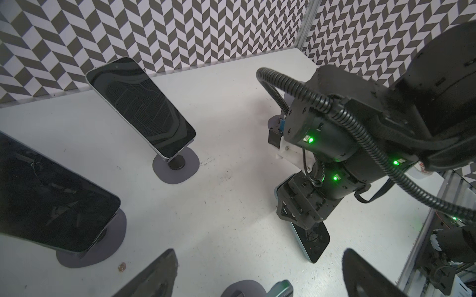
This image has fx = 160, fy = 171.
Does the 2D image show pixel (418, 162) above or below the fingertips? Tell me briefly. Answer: Pixel (418, 162) appears above the fingertips in the 2D image.
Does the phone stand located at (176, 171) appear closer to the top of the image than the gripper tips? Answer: Yes.
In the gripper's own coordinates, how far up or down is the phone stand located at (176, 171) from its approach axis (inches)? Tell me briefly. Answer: Move 3.1 inches down.
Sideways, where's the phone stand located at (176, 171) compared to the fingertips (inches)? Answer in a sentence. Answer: The side-to-side move that centers the gripper on the phone stand located at (176, 171) is 6.2 inches to the left.
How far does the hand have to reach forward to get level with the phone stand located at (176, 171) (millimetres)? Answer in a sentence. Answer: Moving straight along its axis, the tool tip reaches the level of the phone stand located at (176, 171) after 232 millimetres.
